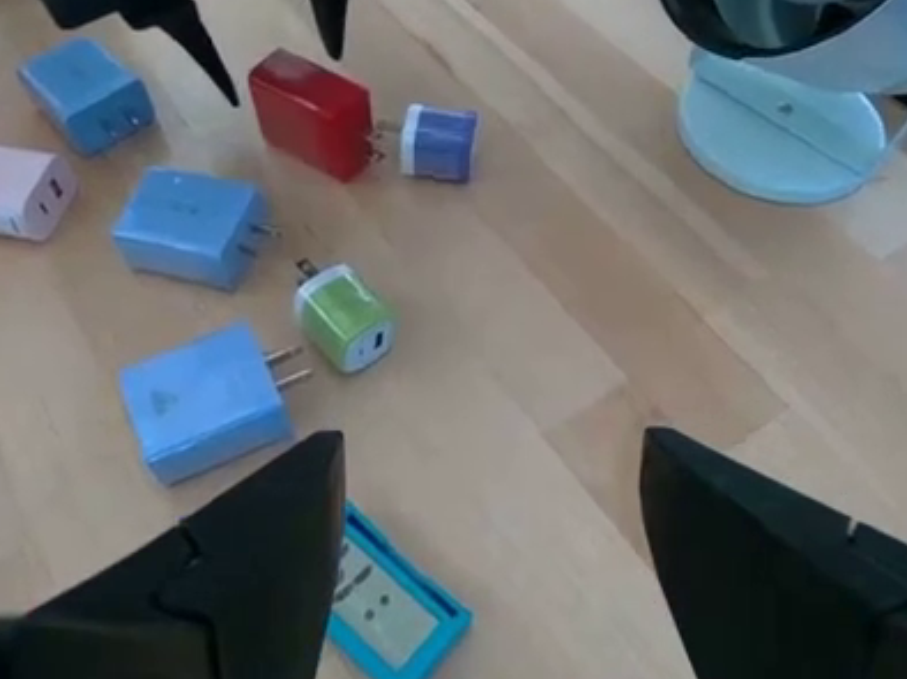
Prompt: Is the red block at column 311, row 107 more or less of a hazard to an arm working on the left side of the view than to one on the right?
Response: more

Prompt: Would nudging the camera leftward bring the red block at column 311, row 107 closer to the middle of the view?
Response: yes

